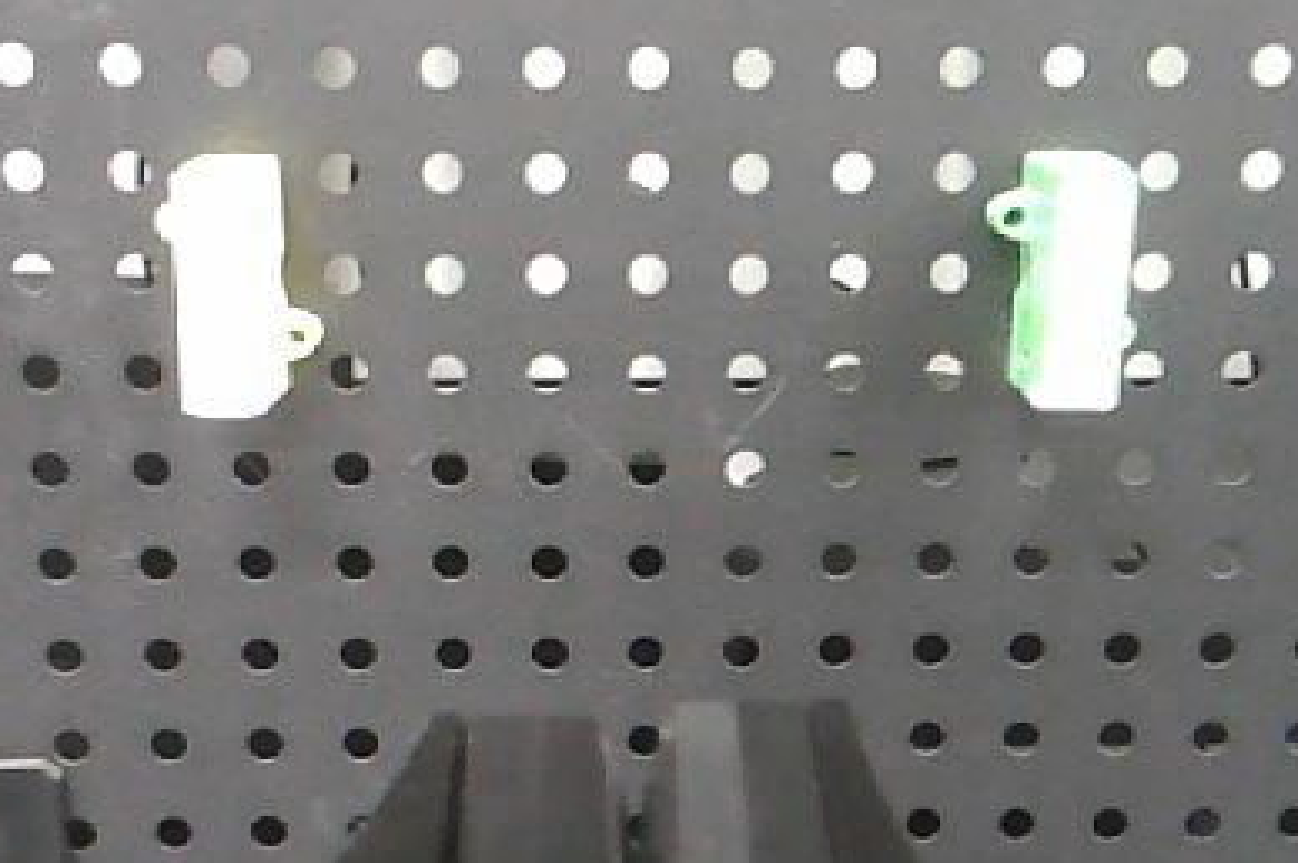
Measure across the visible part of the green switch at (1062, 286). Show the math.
Real size ≈ 3.9 cm
Opposite edges: (1062, 152), (1062, 409)
Size in the image = 409 − 152 = 257 px
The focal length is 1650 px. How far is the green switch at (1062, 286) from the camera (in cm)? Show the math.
Depth = focal length × real size ÷ size in the image = 1650 × 3.9 ÷ 257 = 25.0 cm
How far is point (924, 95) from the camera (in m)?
0.255
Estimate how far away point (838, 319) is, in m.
0.262
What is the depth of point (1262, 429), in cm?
27.0
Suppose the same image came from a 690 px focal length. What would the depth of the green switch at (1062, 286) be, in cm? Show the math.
Depth = focal length × real size ÷ size in the image = 690 × 3.9 ÷ 257 = 10.5 cm
